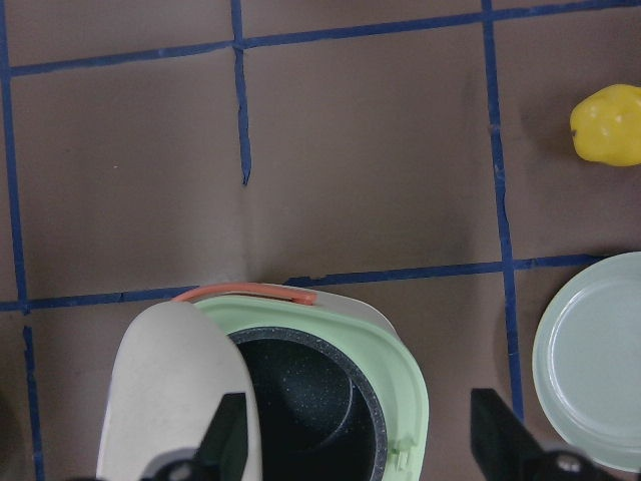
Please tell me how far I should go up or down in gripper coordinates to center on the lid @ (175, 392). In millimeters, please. In the gripper's frame, the vertical correction needed to align with the lid @ (175, 392) is 29 mm down.
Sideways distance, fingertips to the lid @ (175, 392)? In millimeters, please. The left/right displacement of the lid @ (175, 392) relative to the tool tip is 90 mm left.
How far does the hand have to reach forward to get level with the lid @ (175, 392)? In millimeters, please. Counting only the direction the gripper points, the lid @ (175, 392) is ahead of the jaw tips by 82 mm.
